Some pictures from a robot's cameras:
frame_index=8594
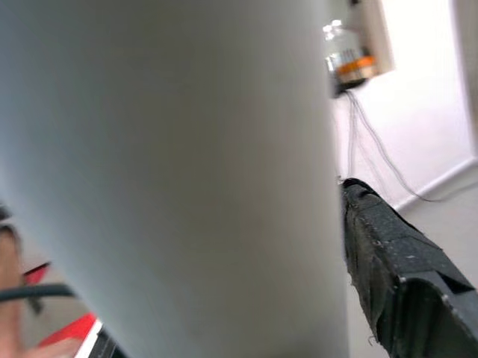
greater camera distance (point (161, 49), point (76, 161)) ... Point (76, 161).
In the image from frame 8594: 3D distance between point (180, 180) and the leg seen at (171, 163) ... 0.3 cm.
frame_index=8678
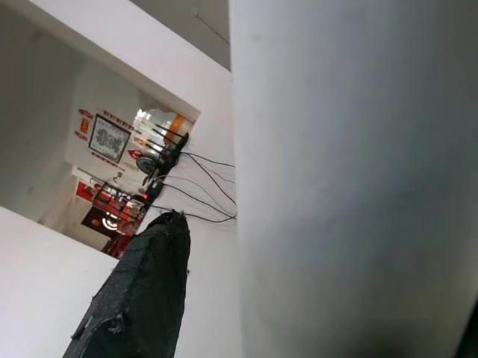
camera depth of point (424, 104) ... 6.3 cm.
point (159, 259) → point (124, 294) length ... 1.5 cm.
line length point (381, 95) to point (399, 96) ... 0.4 cm.
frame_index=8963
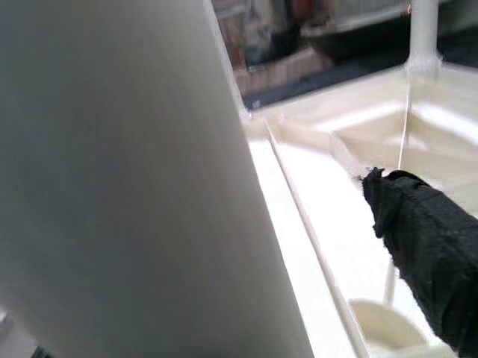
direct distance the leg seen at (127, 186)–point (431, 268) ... 6.7 cm.
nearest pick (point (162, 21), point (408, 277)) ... Point (162, 21).
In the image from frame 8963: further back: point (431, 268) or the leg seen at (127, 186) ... Point (431, 268).
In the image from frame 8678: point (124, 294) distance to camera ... 6.5 cm.
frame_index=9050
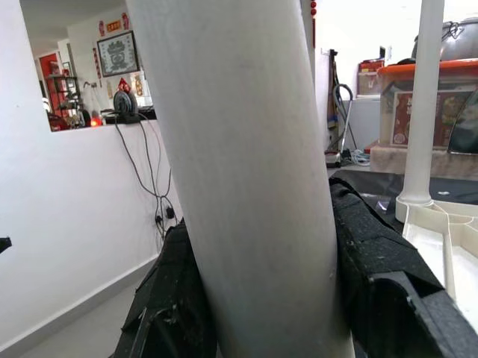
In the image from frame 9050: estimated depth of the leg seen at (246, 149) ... 5.5 cm.
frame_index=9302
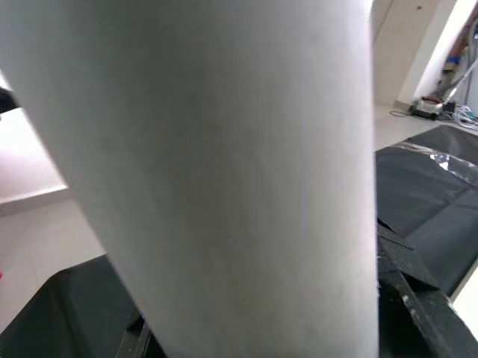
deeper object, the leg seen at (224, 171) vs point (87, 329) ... Point (87, 329).
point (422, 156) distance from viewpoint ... 54.3 cm.
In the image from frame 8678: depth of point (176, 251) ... 9.0 cm.
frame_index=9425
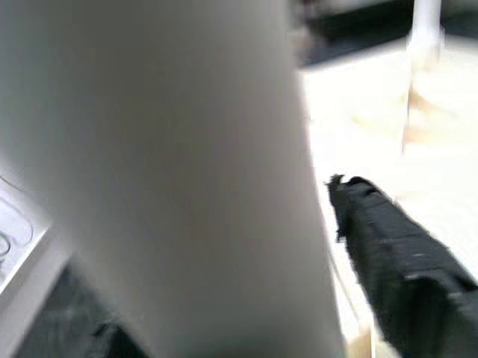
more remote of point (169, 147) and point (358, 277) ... Point (358, 277).
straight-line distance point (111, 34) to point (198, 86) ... 1.4 cm.
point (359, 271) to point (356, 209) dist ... 1.6 cm.
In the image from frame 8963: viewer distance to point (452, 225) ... 6.6 cm.
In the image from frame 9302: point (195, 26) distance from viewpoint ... 4.4 cm.
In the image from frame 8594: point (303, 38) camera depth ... 5.4 cm.
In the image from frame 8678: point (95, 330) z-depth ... 6.0 cm.
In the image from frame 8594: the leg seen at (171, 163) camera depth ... 4.9 cm.
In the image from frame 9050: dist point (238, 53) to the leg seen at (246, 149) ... 1.7 cm.
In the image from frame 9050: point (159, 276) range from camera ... 6.7 cm.
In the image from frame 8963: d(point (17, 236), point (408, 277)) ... 8.7 cm.
